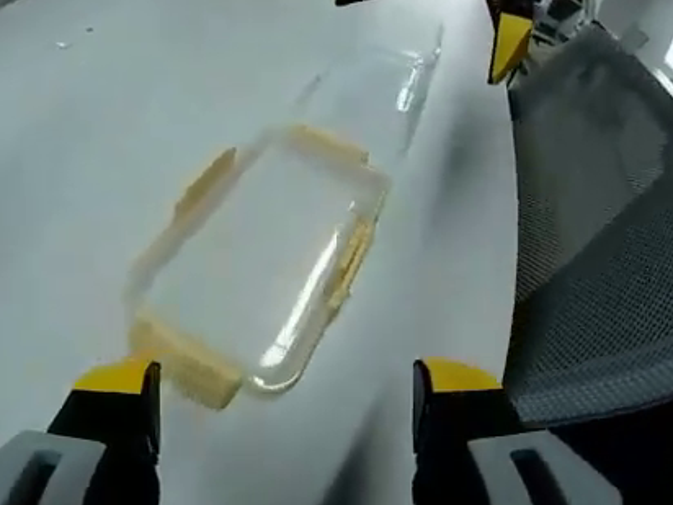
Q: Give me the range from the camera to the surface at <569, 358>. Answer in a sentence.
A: The depth at the surface at <569, 358> is 6.8 inches.
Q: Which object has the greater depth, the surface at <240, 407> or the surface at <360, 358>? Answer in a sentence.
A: Measured from the camera, the farther of the surface at <240, 407> and the surface at <360, 358> is the surface at <360, 358>.
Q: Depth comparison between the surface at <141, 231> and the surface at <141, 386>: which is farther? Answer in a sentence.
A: Of the surface at <141, 231> and the surface at <141, 386>, the one sitting further away is the surface at <141, 231>.
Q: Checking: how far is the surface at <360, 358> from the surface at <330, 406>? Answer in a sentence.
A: The surface at <360, 358> and the surface at <330, 406> sit about 1.2 inches from each other.
